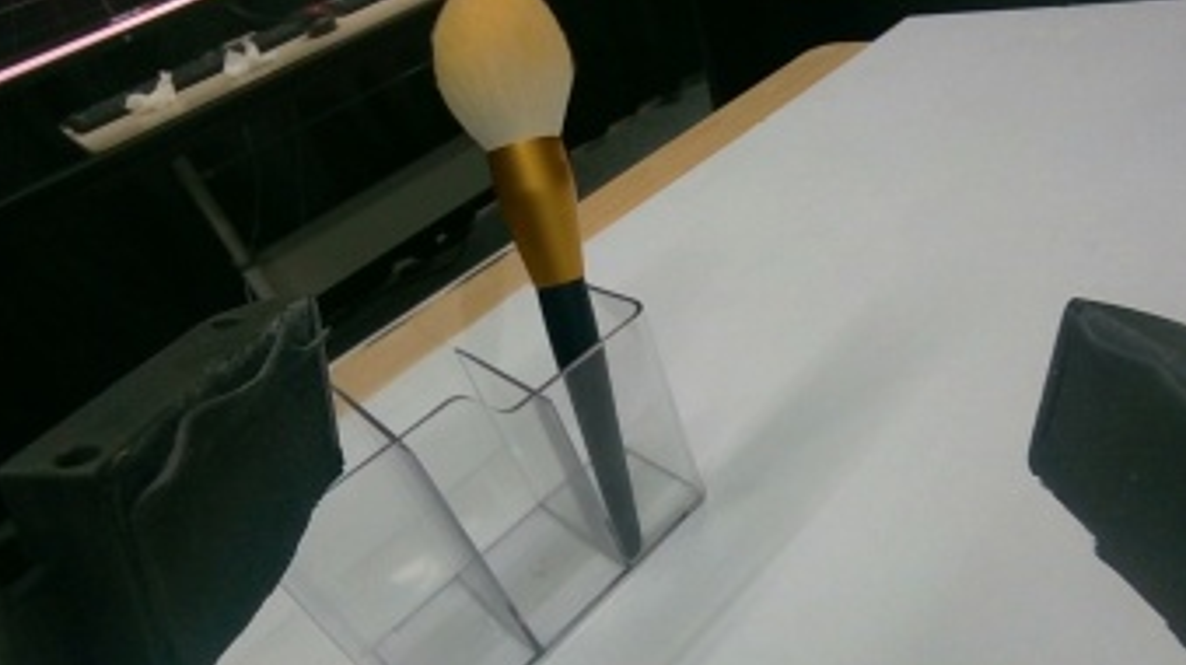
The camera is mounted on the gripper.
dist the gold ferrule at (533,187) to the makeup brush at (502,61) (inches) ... 1.5
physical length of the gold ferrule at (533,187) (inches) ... 1.8
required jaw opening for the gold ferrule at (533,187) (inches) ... 0.9
